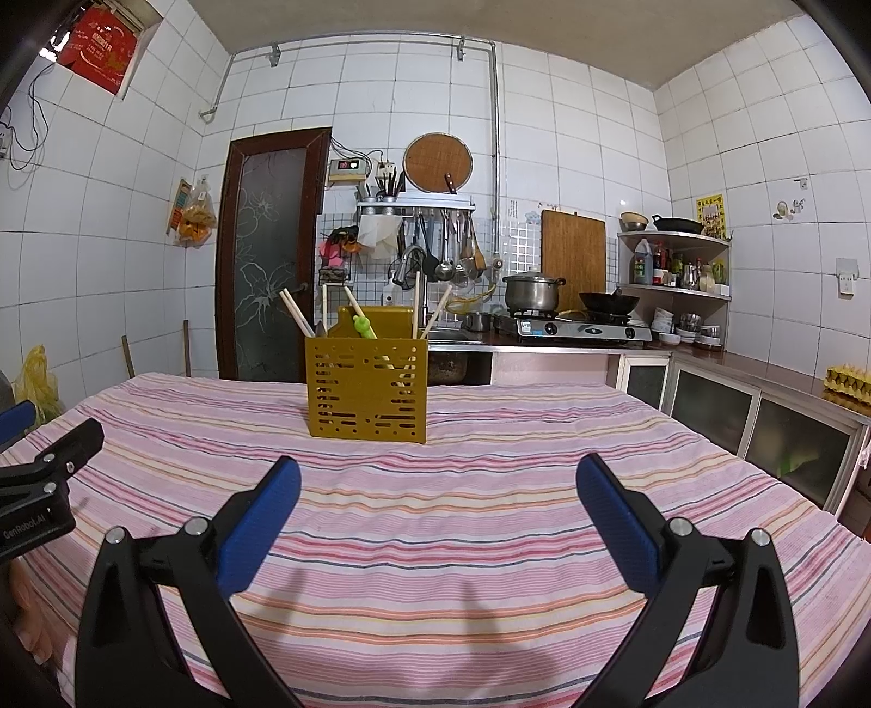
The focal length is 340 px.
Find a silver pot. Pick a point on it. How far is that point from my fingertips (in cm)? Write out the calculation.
Where the fingertips would meet: pixel (439, 450), depth ~ 12.9 cm
Silver pot: pixel (532, 292), depth ~ 137.5 cm
Ahead = object depth - fingertip depth = 137.5 - 12.9 = 124.6 cm
Right of the fingertips ~ 40.8 cm
Down from the fingertips ~ -31.6 cm
Total distance = sqrt(ahead**2 + right**2 + down**2) = sqrt(124.6**2 + 40.8**2 + (-31.6)**2) = 134.9 cm
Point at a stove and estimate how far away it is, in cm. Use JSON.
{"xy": [577, 327], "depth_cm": 131.9}
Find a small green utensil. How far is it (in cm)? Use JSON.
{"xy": [365, 325], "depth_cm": 39.0}
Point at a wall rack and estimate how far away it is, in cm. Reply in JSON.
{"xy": [417, 202], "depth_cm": 157.8}
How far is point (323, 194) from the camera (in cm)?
157.9
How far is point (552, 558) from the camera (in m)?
0.20
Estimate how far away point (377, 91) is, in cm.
148.0
